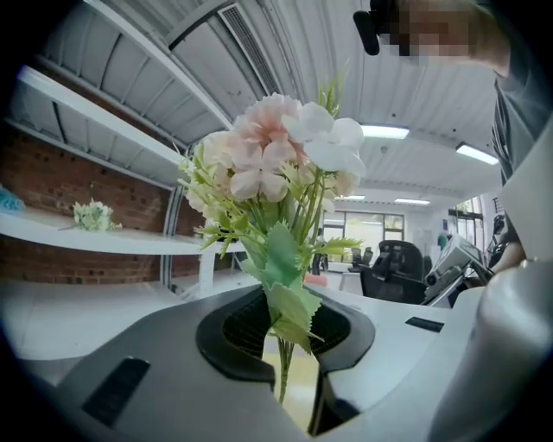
Estimate the distance between the camera and pixel (180, 236). Reply in plain English.
Measured from the camera, pixel (180, 236) is 0.99 m away.
What distance separates pixel (384, 159) from pixel (163, 210)? Reply in plain English.
A straight line from pixel (384, 159) to pixel (163, 210) would be 3.60 m long.
Pixel (163, 210) or pixel (350, 233), which one's closer? Reply in plain English.
Looking at pixel (350, 233) and pixel (163, 210), what sits nearer the lens is pixel (163, 210).
In this picture, how far from the camera is pixel (361, 230)? Reply in plain English.
Seen from the camera, pixel (361, 230) lies at a depth of 4.91 m.
Looking at this photo, what's the depth of pixel (361, 207)? Reply in plain English.
The z-distance from the camera to pixel (361, 207) is 4.92 m.
Farther one, pixel (230, 275) or pixel (384, 159)? Reply in plain English.
Comparing how far pixel (230, 275) and pixel (384, 159) are from the camera, the farther is pixel (384, 159).
Not the pixel distance, the real one: how far is pixel (350, 233) from pixel (361, 207)? Reply in plain English.
Pixel (361, 207) lies at a distance from pixel (350, 233) of about 1.19 m.
